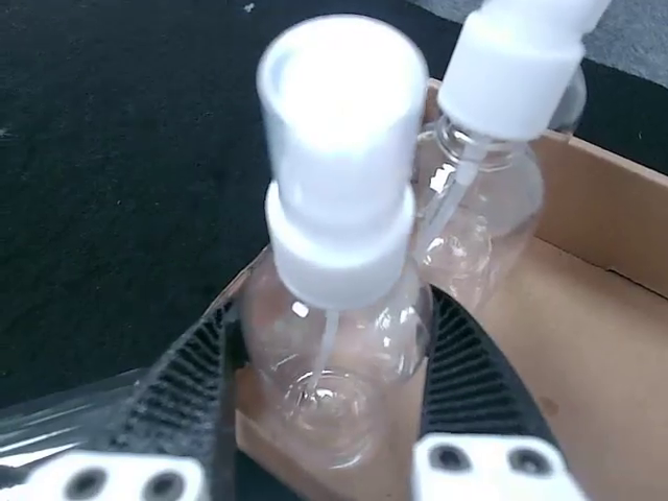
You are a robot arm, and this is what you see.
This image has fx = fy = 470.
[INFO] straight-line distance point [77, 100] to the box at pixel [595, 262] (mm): 276
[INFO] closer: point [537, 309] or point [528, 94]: point [528, 94]
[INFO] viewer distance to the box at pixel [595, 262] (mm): 202
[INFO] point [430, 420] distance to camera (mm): 89
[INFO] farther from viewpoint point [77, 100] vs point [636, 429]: point [77, 100]
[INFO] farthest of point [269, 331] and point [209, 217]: point [209, 217]
